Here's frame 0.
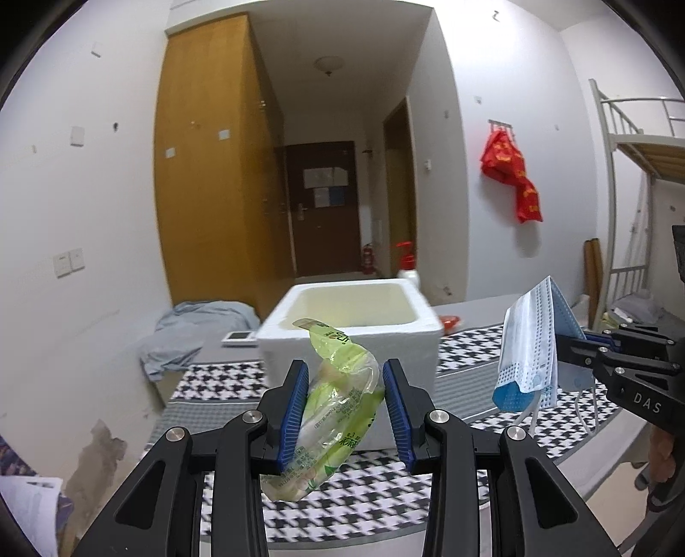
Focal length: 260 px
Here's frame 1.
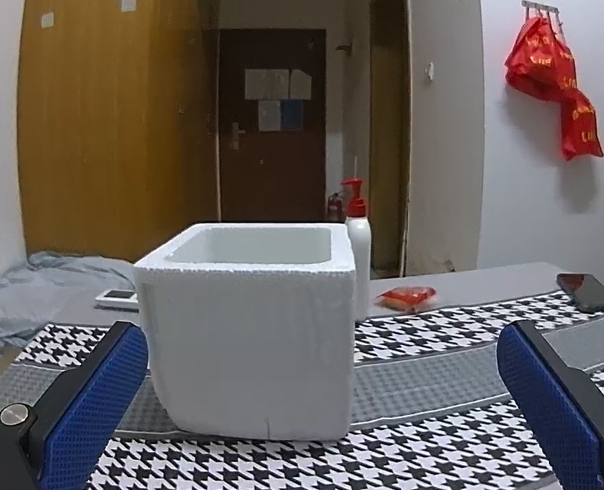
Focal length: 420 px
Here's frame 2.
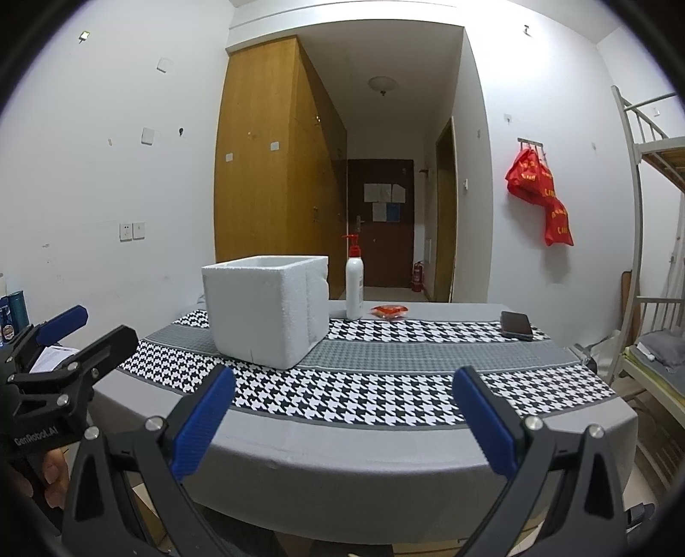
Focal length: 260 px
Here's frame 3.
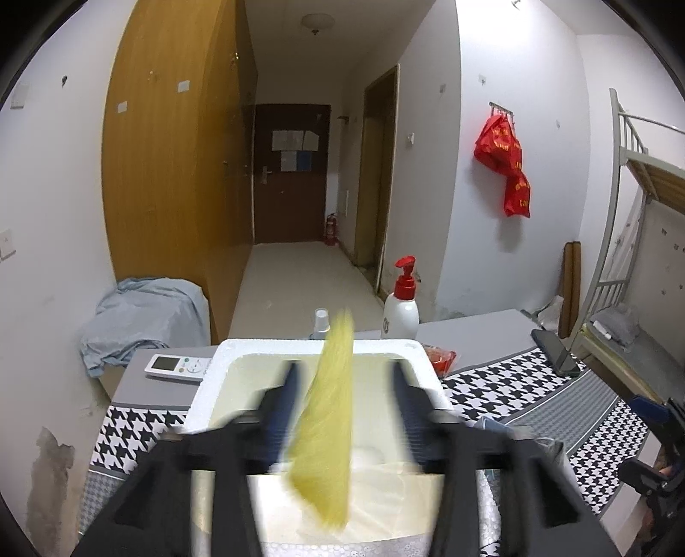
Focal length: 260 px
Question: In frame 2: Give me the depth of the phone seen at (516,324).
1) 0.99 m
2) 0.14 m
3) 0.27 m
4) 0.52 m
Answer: 4

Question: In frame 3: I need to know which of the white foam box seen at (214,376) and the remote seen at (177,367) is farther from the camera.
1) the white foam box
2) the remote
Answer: 2

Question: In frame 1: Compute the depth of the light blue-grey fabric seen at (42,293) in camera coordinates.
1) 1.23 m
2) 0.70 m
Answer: 1

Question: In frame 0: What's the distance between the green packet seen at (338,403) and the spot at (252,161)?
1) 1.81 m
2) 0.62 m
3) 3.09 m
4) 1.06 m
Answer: 1

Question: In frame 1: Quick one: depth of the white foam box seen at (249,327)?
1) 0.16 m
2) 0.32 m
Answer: 2

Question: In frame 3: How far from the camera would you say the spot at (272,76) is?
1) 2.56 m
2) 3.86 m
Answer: 1

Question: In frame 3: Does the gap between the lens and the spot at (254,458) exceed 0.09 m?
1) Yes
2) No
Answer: 2

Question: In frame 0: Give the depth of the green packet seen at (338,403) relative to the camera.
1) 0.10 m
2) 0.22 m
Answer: 1

